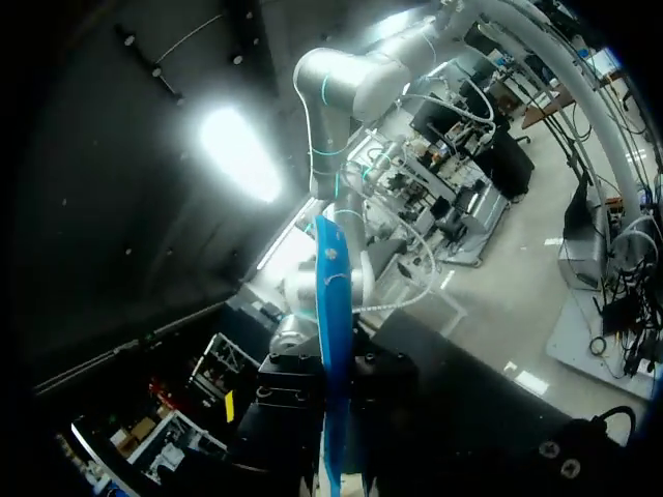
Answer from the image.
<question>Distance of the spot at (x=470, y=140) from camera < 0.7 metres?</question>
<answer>nope</answer>
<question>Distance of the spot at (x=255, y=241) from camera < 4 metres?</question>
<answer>nope</answer>
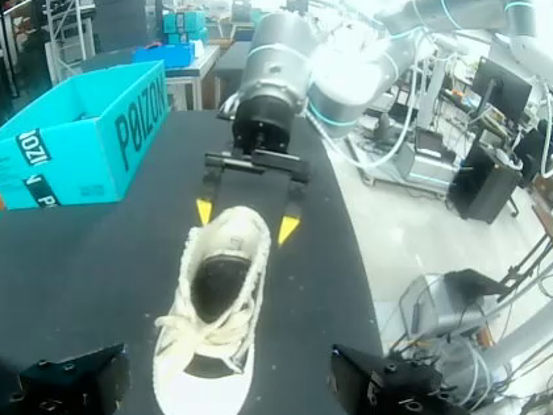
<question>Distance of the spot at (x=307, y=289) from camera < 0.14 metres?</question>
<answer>nope</answer>
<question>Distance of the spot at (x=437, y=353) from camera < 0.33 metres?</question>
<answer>nope</answer>
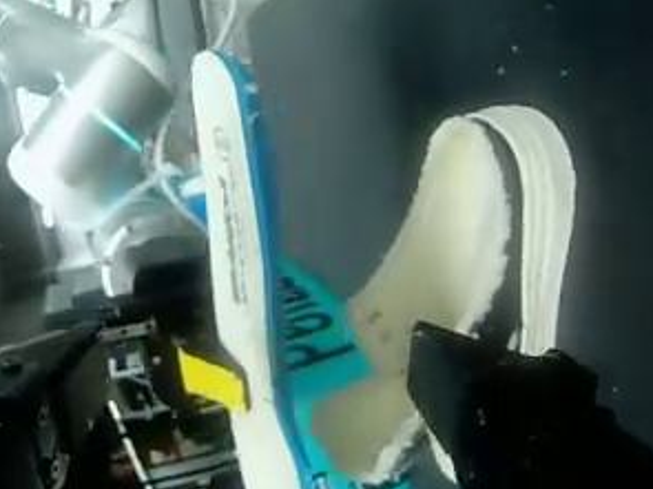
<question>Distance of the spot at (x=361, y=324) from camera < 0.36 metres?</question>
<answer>yep</answer>
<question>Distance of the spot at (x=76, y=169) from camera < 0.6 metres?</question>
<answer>yep</answer>
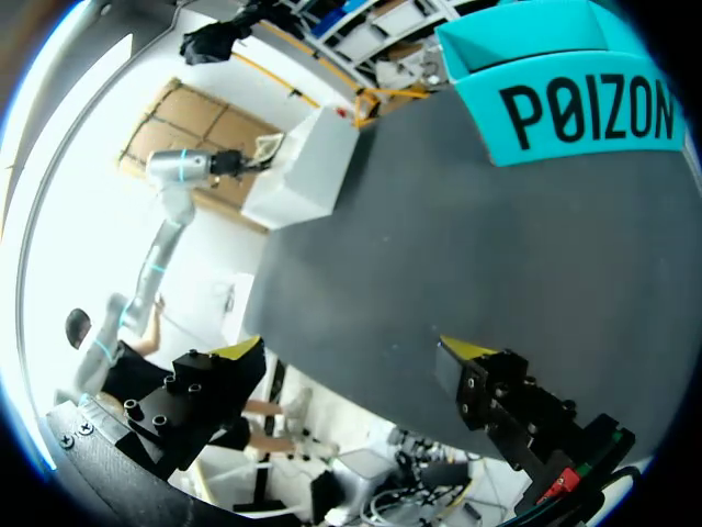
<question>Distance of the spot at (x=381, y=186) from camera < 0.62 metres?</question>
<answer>yep</answer>
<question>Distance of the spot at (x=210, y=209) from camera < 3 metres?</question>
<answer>yep</answer>
